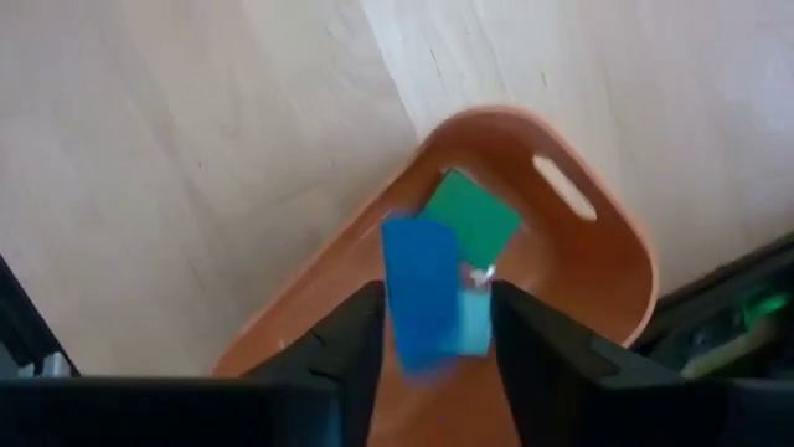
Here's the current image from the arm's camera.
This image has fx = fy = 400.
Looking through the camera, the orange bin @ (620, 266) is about 15.7 cm away.
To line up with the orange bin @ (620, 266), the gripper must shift right.
